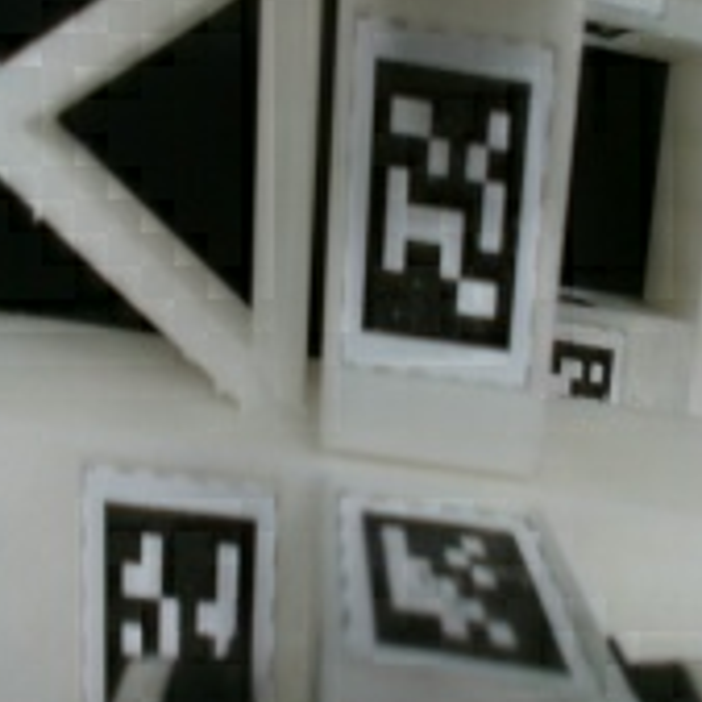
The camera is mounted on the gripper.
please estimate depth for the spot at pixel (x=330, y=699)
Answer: 6.3 cm
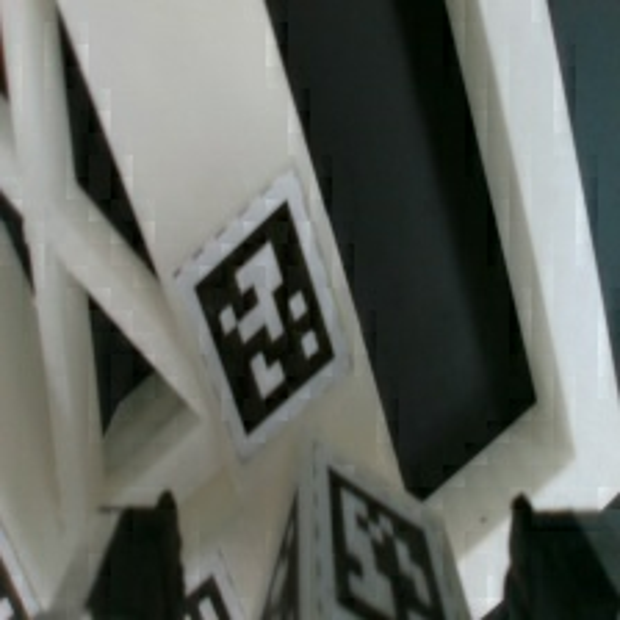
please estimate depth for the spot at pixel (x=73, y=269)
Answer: 8.9 cm
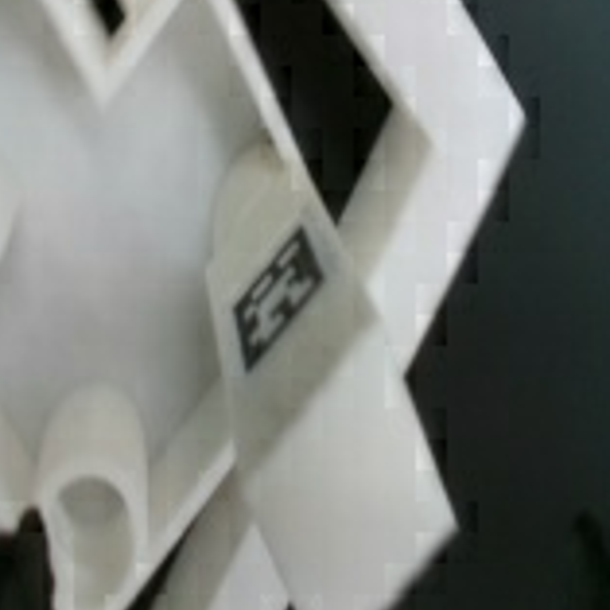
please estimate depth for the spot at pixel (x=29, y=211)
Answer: 17.3 cm
